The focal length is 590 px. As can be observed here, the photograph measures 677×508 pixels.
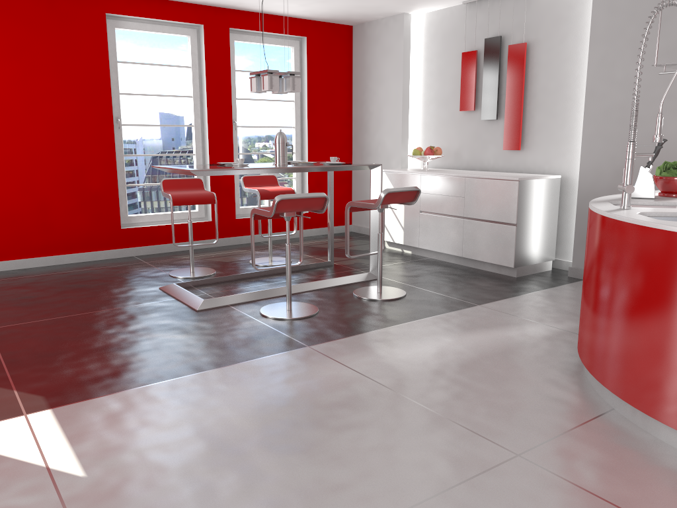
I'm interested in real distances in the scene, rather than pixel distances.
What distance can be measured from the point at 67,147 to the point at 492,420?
15.9 feet

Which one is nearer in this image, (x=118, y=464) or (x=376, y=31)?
(x=118, y=464)

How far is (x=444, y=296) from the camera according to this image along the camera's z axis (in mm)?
4598

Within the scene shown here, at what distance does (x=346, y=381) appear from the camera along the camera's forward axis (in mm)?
2975

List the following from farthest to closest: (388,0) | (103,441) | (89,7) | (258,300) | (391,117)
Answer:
(391,117) → (388,0) → (89,7) → (258,300) → (103,441)

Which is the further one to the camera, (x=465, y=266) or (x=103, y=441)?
(x=465, y=266)

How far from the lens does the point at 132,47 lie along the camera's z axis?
19.6 feet

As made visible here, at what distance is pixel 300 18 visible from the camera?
689 cm

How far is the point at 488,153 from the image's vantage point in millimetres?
6095

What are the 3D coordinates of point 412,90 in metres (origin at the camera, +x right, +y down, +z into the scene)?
(0.88, -1.93, 6.90)

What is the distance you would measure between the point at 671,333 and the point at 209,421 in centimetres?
191

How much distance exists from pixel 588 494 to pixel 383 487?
706 mm

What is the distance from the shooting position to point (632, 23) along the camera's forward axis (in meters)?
4.56

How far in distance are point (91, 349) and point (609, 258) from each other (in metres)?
2.83

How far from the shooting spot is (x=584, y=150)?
16.4ft

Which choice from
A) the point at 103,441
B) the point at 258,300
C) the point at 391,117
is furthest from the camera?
the point at 391,117

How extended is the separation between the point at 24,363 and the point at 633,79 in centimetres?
470

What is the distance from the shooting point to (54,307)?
4.29 m

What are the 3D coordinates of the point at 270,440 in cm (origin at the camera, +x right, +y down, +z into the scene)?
(-28, 76, 239)

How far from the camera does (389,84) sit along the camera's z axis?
22.7 feet

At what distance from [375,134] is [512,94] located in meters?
1.96

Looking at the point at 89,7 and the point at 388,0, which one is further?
the point at 388,0

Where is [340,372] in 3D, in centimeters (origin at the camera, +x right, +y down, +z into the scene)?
(1, 62, 309)
